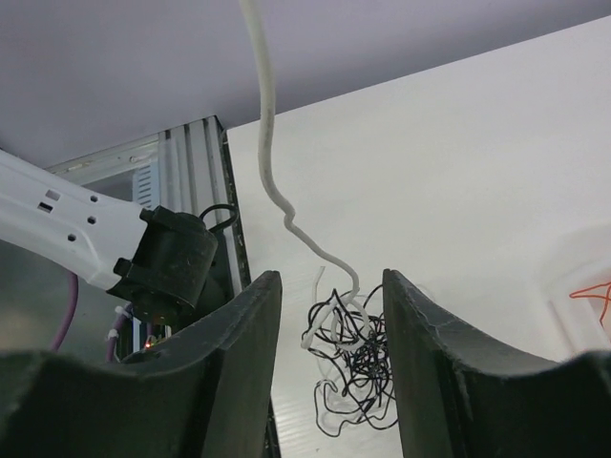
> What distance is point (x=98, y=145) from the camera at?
around 64.5 cm
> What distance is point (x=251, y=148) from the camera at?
around 58.7 cm
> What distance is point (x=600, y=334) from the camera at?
around 32.5 cm
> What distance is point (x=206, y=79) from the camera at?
around 59.3 cm
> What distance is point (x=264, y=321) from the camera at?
around 10.7 cm
